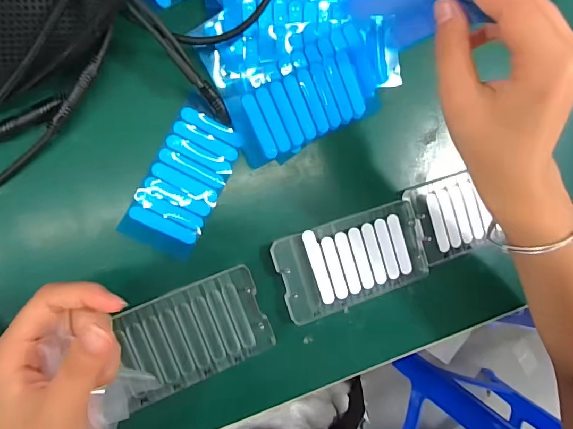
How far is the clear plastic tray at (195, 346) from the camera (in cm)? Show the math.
Edge pixels: (123, 364), (259, 306)
Physical size ≈ 11.0 cm
Apparent size = sqrt((259 - 123)^2 + (364 - 306)^2) = 148 px
Focal length ≈ 400 px
Depth = focal length * physical size / apparent size = 400 * 11.0 / 148 = 29.7 cm
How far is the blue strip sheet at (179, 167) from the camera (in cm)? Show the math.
Edge pixels: (202, 100), (132, 238)
Physical size ≈ 11.7 cm
Apparent size = sqrt((202 - 132)^2 + (238 - 100)^2) = 155 px
Depth = focal length * physical size / apparent size = 400 * 11.7 / 155 = 30.2 cm
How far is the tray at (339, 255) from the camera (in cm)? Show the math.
Edge pixels: (284, 284), (421, 239)
Physical size ≈ 11.8 cm
Apparent size = sqrt((421 - 284)^2 + (284 - 239)^2) = 144 px
Depth = focal length * physical size / apparent size = 400 * 11.8 / 144 = 32.8 cm
